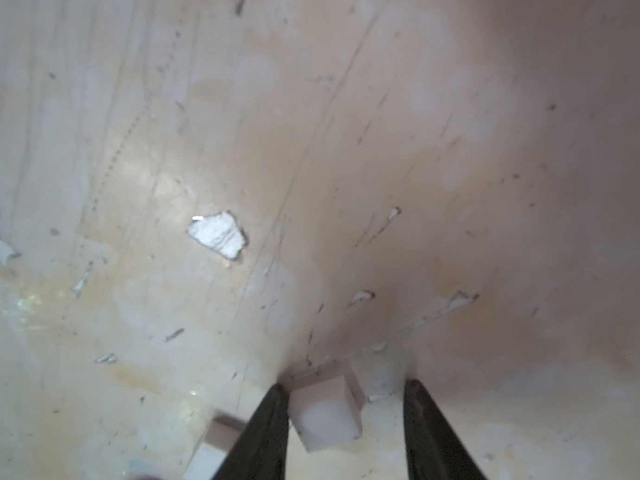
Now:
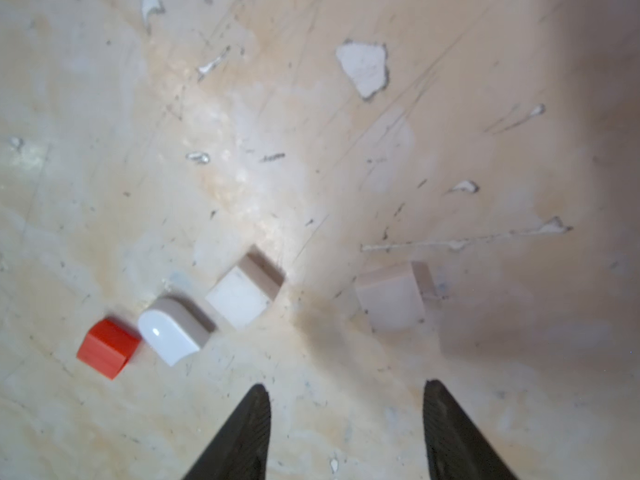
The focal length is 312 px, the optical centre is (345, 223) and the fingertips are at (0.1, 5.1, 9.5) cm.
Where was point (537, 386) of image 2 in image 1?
[519, 437]
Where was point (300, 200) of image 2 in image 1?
[217, 360]
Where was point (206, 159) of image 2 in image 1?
[114, 358]
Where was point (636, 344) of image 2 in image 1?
[592, 368]
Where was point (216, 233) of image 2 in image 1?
[154, 415]
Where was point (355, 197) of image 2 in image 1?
[265, 340]
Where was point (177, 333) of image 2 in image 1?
out of view
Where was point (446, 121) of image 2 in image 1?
[316, 251]
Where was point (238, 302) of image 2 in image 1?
[204, 465]
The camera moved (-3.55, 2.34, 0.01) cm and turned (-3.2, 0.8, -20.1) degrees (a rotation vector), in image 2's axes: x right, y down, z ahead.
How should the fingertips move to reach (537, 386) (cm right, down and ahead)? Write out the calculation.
In image 1: (519, 437)
Lens distortion: small
Without the rotation = (519, 437) rotated by (3.2, -0.8, 20.1) degrees = (430, 455)
Disparity in x = 430 - 537 = -107 px
Pixels from centre = 430 - 345 = 85 px
Depth = (focal length × move right - pixels from centre × move ahead) / disparity = (312 × (-3.55) - 85 × 0.01) / (-107) = (-1107.6 - 0.85) / (-107) = -1108.45 / (-107) = 10.4 cm
Right of the camera ≈ 6.4 cm
Down from the camera ≈ 5.1 cm
Offset = (right, down, depth) - fingertips = (6.4, 5.1, 10.4) - (0.1, 5.1, 9.5) = (6.3, 0.0, 0.9) cm
Between the fingers? no
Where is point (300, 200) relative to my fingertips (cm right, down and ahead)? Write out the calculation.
In image 1: (217, 360)
Lens distortion: small
Without the rotation = (217, 360) rotated by (3.2, -0.8, 20.1) degrees = (178, 289)
Disparity in x = 178 - 300 = -122 px
Pixels from centre = 178 - 345 = -167 px
Depth = (focal length × move right - pixels from centre × move ahead) / disparity = (312 × (-3.55) - (-167) × 0.01) / (-122) = (-1107.6 - (-1.67)) / (-122) = -1105.93 / (-122) = 9.1 cm
Right of the camera = (x - centre x) × depth / focal length = (300 - 345) × 9.1 / 312 = -1.3 cm
Down from the camera = (y - centre y) × depth / focal length = (200 - 223) × 9.1 / 312 = -0.7 cm
Offset = (right, down, depth) - fingertips = (-1.3, -0.7, 9.1) - (0.1, 5.1, 9.5) = (-1.4, -5.8, -0.4) cm
Between the fingers? no
